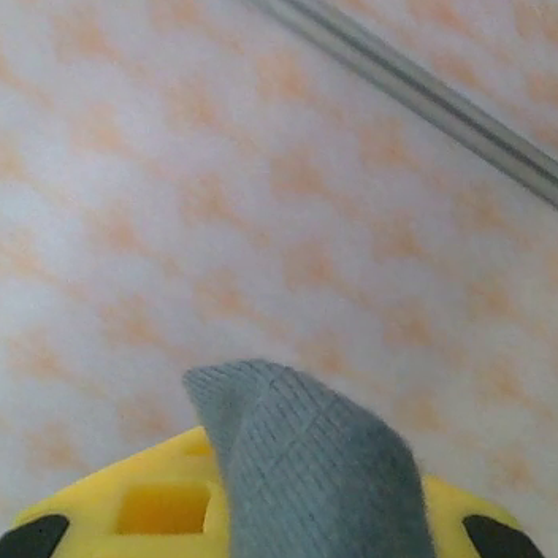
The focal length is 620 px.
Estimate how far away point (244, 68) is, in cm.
60.5
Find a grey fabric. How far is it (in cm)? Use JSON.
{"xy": [322, 479], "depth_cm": 6.0}
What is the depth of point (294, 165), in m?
0.62
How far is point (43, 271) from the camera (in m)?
0.59
